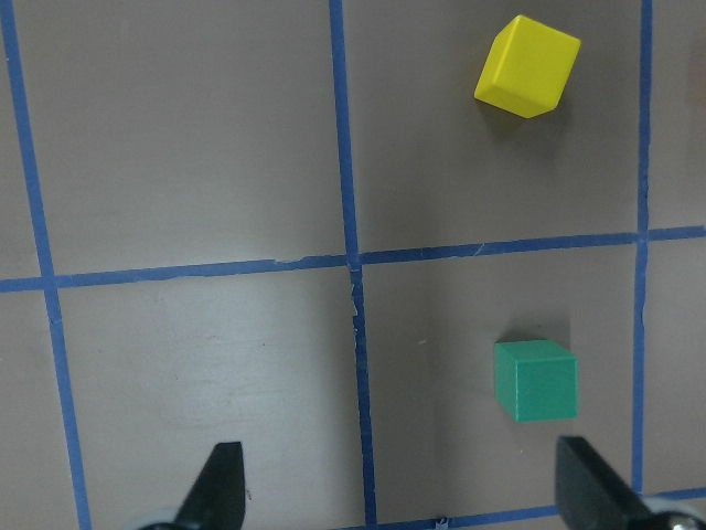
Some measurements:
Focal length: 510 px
[request] Does the green block at <535, 370> fall inside the right half of the frame?
[reply] yes
[request] To look directly at the green block at <535, 370>, should a person facing the camera head-on turn left or right?
[reply] left
